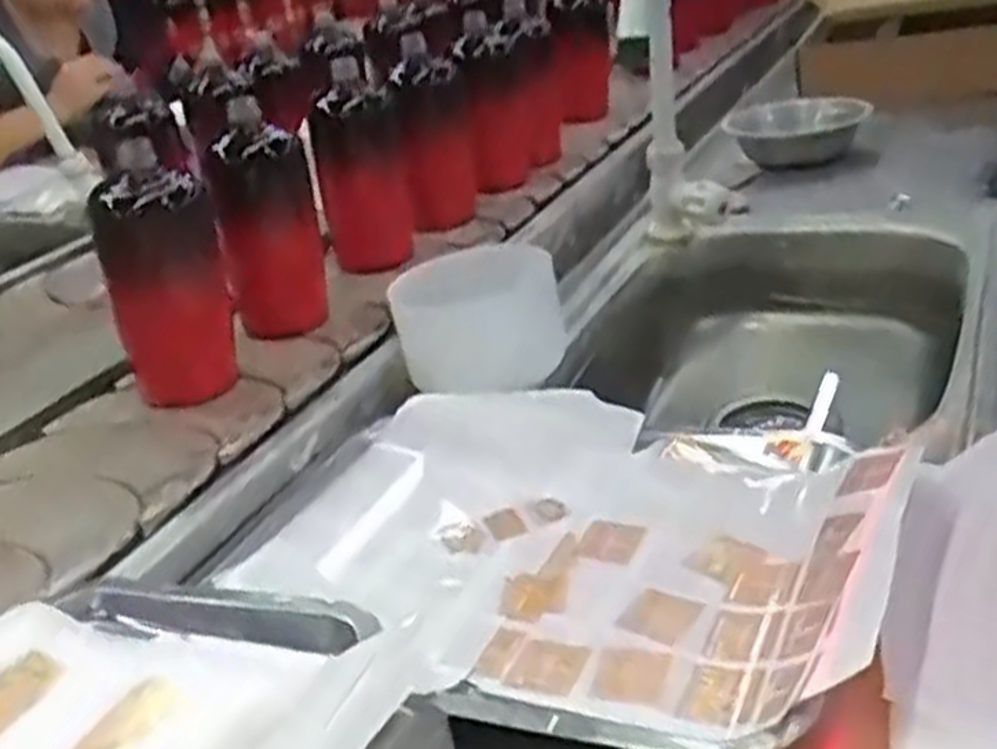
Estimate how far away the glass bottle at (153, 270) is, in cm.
81.3
